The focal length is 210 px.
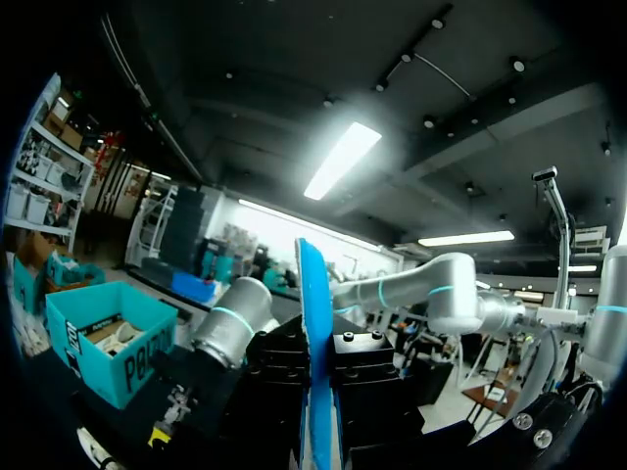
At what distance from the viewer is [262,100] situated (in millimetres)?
2023

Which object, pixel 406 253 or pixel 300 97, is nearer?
pixel 300 97

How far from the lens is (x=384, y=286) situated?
0.522 metres

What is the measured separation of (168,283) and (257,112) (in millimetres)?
2058

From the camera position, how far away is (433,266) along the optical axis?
16.20 inches

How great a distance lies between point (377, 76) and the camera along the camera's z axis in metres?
1.372

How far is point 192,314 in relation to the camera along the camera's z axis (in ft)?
3.647

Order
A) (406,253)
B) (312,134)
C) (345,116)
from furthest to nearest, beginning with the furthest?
(406,253)
(312,134)
(345,116)

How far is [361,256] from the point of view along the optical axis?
468.2cm

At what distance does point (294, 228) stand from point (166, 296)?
3.501 metres

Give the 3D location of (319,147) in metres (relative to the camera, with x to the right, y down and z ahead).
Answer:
(0.005, -1.252, 2.585)

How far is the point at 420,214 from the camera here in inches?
137.18

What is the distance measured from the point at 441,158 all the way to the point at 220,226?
421.9 centimetres

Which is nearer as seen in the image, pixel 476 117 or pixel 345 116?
pixel 476 117

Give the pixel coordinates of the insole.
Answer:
(313, 294)

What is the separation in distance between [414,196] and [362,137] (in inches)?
69.86

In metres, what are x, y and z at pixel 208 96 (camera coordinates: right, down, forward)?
(-1.438, -1.866, 1.903)

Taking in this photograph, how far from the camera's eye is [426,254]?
4.548m
